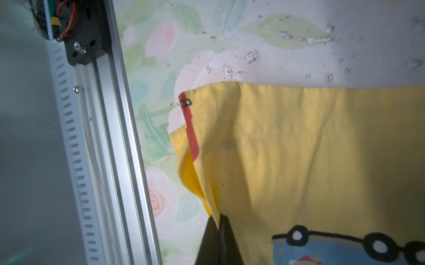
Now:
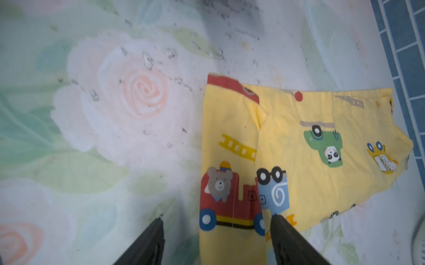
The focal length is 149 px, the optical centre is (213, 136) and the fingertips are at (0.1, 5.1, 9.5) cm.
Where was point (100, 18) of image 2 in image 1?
[193, 43]
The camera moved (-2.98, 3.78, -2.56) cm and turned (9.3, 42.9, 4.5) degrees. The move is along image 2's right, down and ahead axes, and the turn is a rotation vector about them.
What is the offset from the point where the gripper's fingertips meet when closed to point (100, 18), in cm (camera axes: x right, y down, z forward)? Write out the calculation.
Same point in image 1: (193, 43)
Lens distortion: small
With the camera's turn undone = (193, 43) rotated by (-9.3, -42.9, -4.5) degrees = (33, 43)
Parallax in x = 33 − 100 = -67 px
Pixels from centre = 33 − 213 = -180 px
Depth = (focal length × move right − pixels from centre × move ahead) ÷ parallax = (149 × (-2.98) − (-180) × (-2.56)) ÷ (-67) = (-444.02 − 460.8) ÷ (-67) = -904.82 ÷ (-67) = 13.5 cm
Right of the camera ≈ -10.3 cm
Down from the camera ≈ -10.0 cm
From the fingertips = (right, down, depth) − fingertips = (-10.3, -10.0, 13.5) − (0.1, 5.1, 9.5) = (-10.4, -15.1, 4.0) cm
Between the fingers? no
